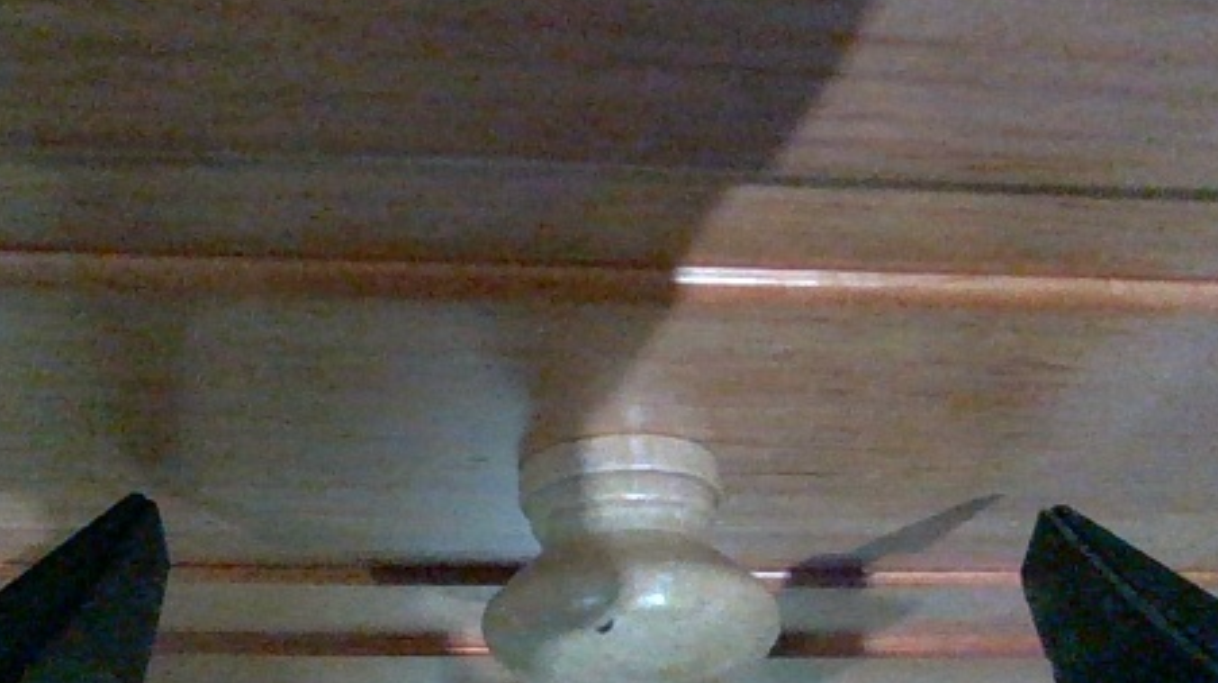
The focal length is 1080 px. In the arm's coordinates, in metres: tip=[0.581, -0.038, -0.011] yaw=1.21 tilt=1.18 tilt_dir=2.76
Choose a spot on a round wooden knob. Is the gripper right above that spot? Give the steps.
Round wooden knob: pixel (630, 595)
Spot straight below the gripper: (590, 544)
Offset right in the image ≈ -0.001 m
Offset up in the image ≈ -0.012 m
Image right, in the arm's axes = (cos(yaw), sin(yaw)) = (cos(1.21), sin(1.21)) = (0.353, 0.936)
Image up, in the arm's axes = (-sin(yaw), cos(yaw)) = (-0.936, 0.353)
Move = offset right * image right + offset up * image up = -0.001 * (0.353, 0.936) + (-0.012) * (-0.936, 0.353) = (0.011, -0.005) m
New position = tip + move = (0.581, -0.038) + (0.011, -0.005) = (0.592, -0.043) m
Distance to move = sqrt(0.011^2 + (-0.005)^2) = 0.012 m
Lined up (within 0.02 m)? 0.012 < 0.02, so yes
